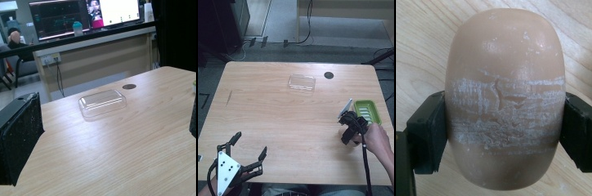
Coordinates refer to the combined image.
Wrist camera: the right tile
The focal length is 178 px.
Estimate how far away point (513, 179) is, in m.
0.081
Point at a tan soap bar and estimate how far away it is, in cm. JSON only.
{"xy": [504, 94], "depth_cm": 6.9}
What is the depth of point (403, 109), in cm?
13.6
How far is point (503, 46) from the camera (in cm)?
6.5
